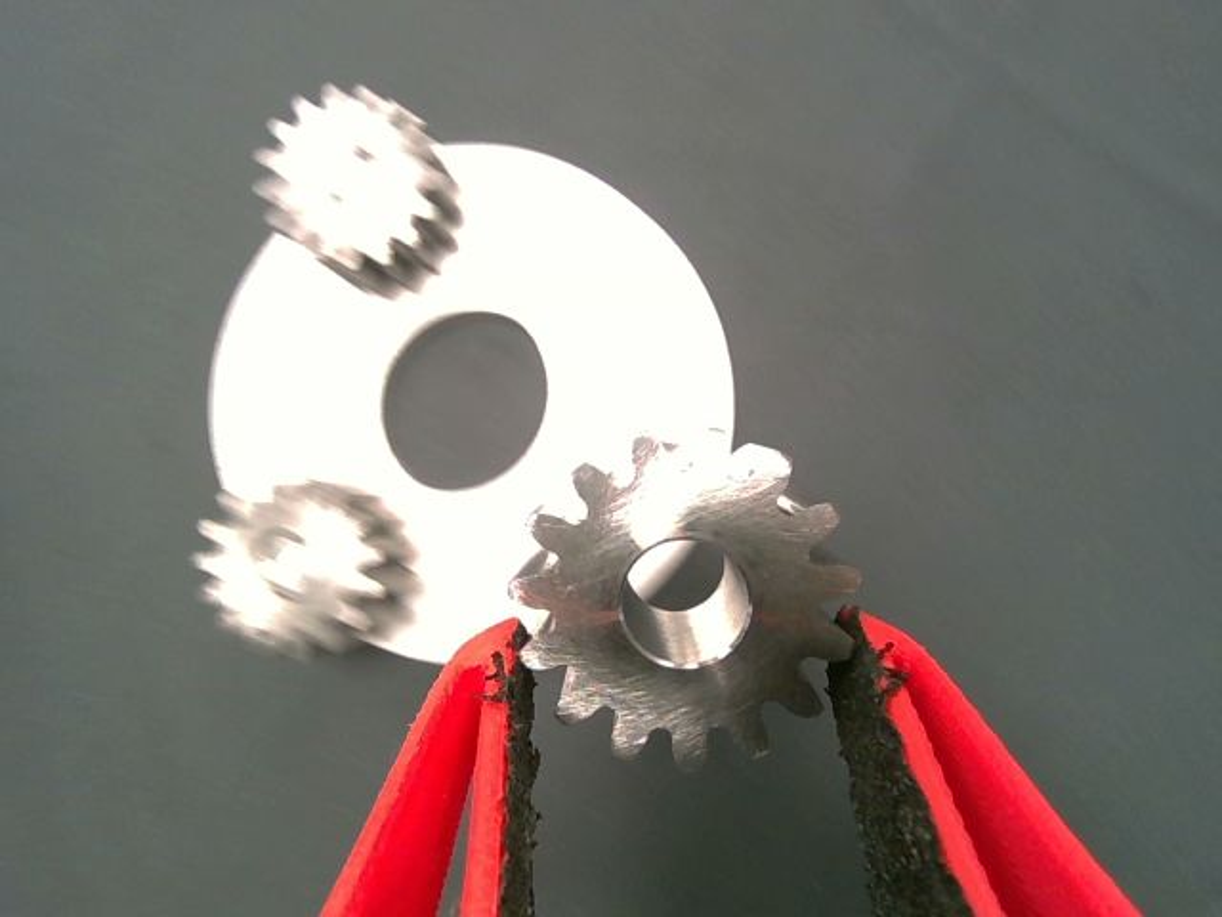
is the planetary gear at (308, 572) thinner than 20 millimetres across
no
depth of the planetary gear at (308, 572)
6.6 inches
